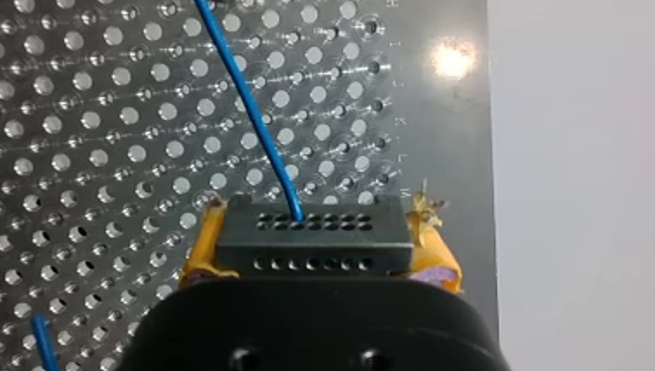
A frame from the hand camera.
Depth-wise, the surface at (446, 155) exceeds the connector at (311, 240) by 17 cm.
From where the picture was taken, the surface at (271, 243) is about 12 cm away.
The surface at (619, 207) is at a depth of 32 cm.
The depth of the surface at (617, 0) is 29 cm.
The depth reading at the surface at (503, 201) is 31 cm.
